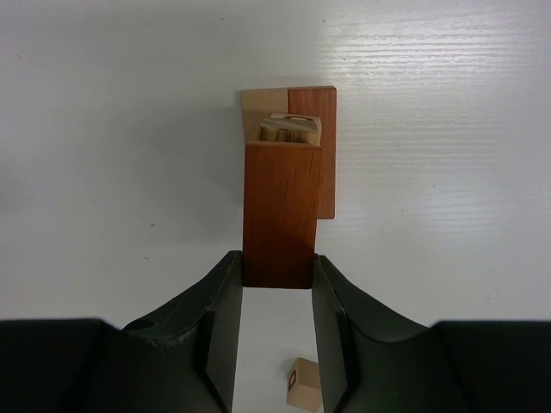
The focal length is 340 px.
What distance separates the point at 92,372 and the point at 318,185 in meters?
0.108

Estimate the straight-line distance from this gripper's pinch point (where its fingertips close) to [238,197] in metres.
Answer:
0.114

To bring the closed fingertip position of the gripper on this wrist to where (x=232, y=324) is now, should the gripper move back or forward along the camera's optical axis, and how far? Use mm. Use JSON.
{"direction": "back", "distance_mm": 41}

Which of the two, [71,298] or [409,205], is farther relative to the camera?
[71,298]

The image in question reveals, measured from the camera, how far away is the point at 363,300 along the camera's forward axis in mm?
89

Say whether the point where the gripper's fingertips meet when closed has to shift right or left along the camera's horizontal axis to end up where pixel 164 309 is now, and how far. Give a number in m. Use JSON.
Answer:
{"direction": "left", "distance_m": 0.026}

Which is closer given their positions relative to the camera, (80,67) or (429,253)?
(80,67)

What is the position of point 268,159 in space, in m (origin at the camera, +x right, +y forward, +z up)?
(-0.005, 0.131, 0.020)

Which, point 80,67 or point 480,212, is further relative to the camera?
point 480,212

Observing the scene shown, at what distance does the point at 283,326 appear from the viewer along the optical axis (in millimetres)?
305

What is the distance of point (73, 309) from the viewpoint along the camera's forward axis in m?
0.310

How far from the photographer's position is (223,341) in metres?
0.093

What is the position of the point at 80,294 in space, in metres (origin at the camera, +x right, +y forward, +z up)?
(-0.181, 0.302, -0.076)

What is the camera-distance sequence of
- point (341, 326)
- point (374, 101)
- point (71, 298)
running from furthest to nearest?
point (71, 298)
point (374, 101)
point (341, 326)

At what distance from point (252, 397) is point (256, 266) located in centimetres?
26.6

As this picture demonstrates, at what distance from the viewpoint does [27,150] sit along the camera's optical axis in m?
0.247

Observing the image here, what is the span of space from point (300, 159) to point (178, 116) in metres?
0.134

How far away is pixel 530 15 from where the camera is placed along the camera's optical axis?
0.642 feet

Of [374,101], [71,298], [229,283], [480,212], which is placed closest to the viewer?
[229,283]

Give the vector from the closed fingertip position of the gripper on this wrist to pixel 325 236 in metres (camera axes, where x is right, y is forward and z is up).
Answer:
(0.036, 0.115, 0.002)

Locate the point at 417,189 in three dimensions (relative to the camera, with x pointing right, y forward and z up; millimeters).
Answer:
(98, 244, 15)

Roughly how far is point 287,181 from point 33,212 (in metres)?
0.244

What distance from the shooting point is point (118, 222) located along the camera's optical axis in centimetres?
26.9

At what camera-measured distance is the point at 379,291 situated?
283 mm

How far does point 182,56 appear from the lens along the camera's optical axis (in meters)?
0.215

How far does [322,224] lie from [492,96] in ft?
0.464

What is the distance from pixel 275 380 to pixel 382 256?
6.72 inches
